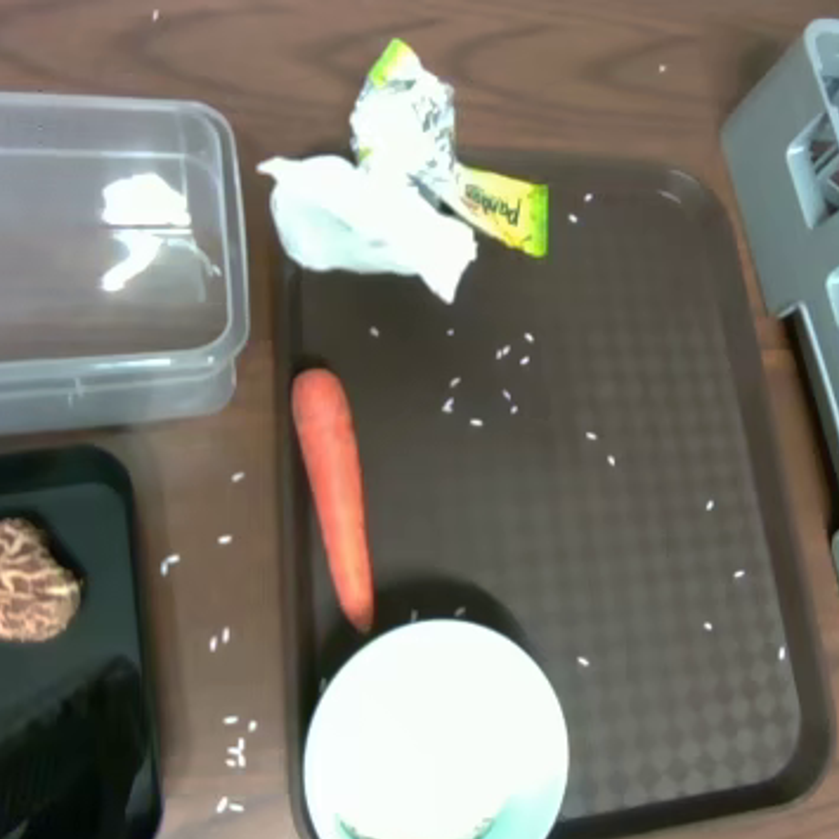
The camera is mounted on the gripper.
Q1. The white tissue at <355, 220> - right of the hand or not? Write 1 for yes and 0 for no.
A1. 0

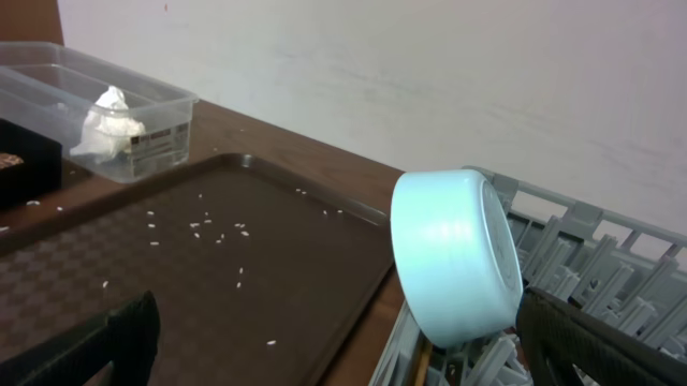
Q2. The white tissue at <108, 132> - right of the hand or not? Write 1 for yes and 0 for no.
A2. 0

